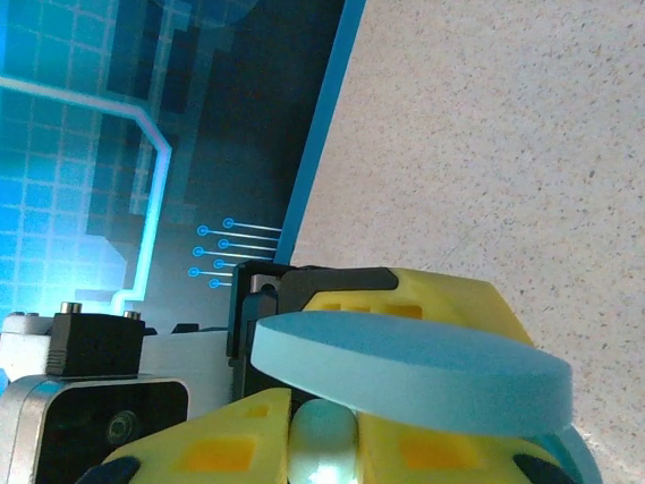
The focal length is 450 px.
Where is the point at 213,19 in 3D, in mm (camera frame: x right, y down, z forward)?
(-149, -305, 605)

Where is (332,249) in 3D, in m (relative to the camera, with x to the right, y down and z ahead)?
(0.014, 0.011, 0.613)

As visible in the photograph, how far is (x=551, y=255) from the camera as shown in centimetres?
35.0

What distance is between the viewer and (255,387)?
137 mm

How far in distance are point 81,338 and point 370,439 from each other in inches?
3.22

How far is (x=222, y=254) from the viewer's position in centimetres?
74.3

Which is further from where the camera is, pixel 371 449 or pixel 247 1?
pixel 247 1

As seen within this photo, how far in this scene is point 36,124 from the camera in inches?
21.86

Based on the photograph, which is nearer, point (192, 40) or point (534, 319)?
point (534, 319)

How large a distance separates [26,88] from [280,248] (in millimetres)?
423

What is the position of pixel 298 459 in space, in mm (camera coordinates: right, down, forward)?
(-4, 39, 78)

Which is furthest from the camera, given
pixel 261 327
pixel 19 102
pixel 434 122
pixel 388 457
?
pixel 19 102

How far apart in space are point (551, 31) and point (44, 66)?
55.9 centimetres

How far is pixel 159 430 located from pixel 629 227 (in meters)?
0.322

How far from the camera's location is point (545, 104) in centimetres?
36.8

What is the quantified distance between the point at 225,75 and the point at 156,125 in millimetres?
121

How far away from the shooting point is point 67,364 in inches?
4.25

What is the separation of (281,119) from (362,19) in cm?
18.8

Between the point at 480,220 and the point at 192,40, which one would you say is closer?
the point at 480,220

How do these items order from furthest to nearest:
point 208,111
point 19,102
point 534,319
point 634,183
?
point 208,111 > point 19,102 > point 534,319 > point 634,183

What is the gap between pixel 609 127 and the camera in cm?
32.4

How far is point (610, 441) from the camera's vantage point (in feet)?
0.983

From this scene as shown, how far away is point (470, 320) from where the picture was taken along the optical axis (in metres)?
0.102
